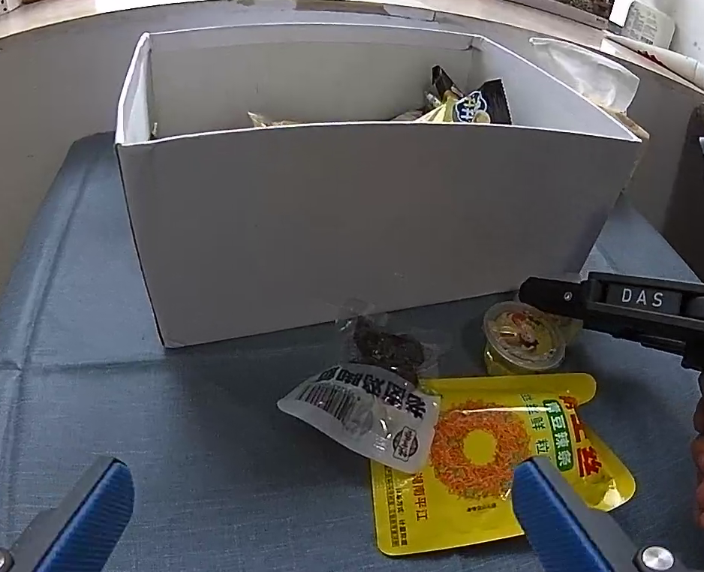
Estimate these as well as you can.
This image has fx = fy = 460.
Question: For this image, is the camera closer to the surface at 241,121 or not, when compared with the surface at 173,485? Write 1 for yes and 0 for no.
Answer: 0

Question: How far apart, point to point, are the surface at 292,243 and the surface at 497,206? In cm, please.
Answer: About 11.0cm, straight-line.

Question: Is the surface at 628,320 nearer the camera than the surface at 292,243 is? Write 1 for yes and 0 for no.
Answer: 1

Question: Based on this photo, what's the distance between the surface at 628,320 and the surface at 661,314? In cm, please.
Answer: I get 1.7cm.

Question: I'd like to know the distance between the surface at 241,121 and the surface at 332,449. In cm, please.
Answer: About 27.4cm.

Question: how about the surface at 332,449, is it farther than 45cm from the camera
Write 1 for yes and 0 for no.
Answer: 0

